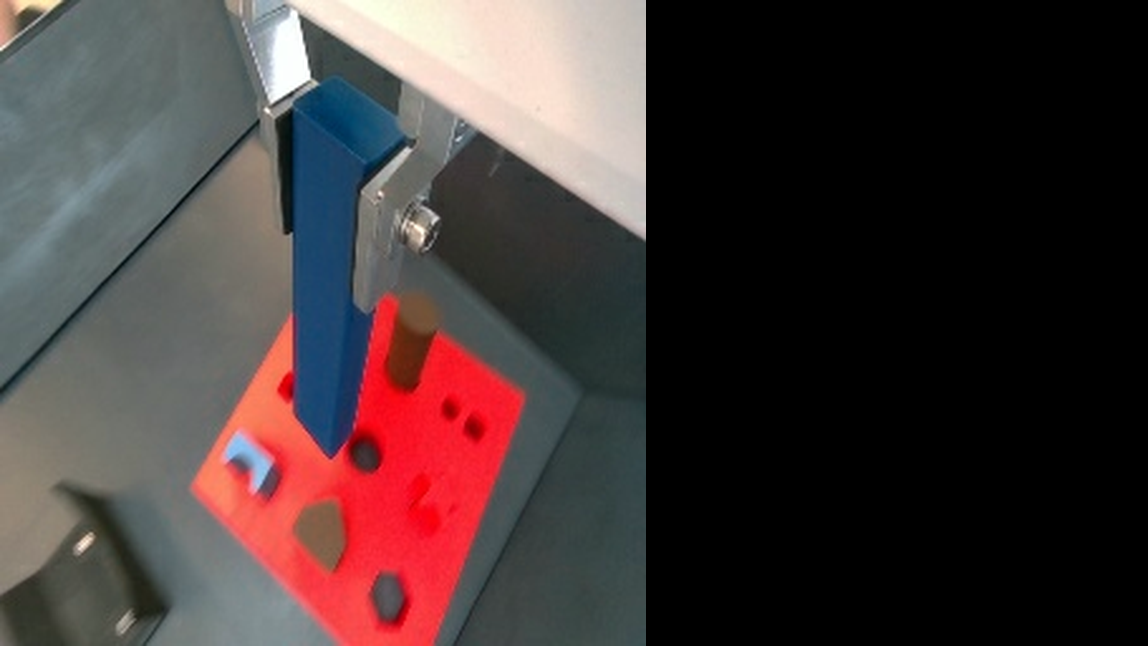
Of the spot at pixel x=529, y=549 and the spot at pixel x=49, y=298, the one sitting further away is the spot at pixel x=49, y=298.
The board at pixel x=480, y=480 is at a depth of 35.3 cm.
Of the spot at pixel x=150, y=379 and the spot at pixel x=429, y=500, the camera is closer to the spot at pixel x=429, y=500.
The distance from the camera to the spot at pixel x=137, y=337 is 47.9 cm.
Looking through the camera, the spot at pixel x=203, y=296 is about 49.1 cm away.
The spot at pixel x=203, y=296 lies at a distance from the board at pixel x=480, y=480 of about 34.6 cm.
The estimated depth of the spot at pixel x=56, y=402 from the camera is 45.9 cm.
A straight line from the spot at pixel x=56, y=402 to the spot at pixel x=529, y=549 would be 51.7 cm long.
